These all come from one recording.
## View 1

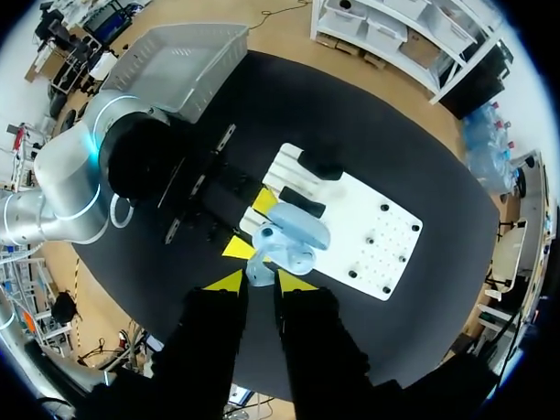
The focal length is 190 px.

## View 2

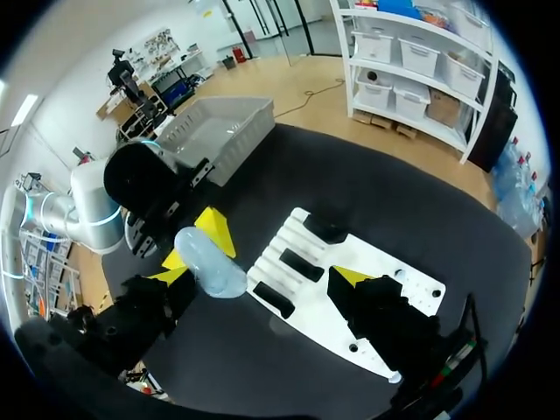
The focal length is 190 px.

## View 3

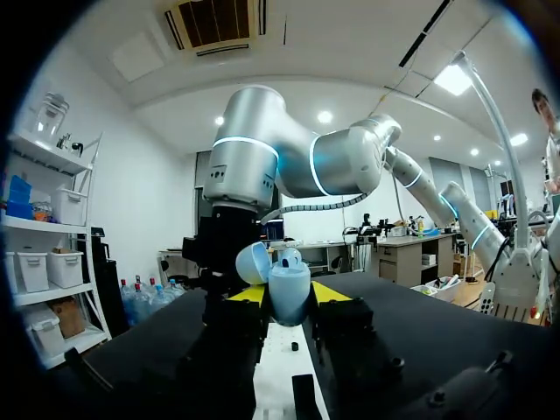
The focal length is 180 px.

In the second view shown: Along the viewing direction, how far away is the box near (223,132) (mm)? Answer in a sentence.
I'd say 513mm.

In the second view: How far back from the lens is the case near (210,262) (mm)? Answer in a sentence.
It's about 109mm away.

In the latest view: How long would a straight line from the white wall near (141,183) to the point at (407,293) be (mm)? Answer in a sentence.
They're about 2730mm apart.

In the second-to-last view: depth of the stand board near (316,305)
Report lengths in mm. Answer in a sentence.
The stand board near (316,305) sits about 223mm away.

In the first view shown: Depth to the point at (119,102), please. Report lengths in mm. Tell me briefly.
Looks like 155mm.

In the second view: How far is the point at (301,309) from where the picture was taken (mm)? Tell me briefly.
Maybe 225mm.

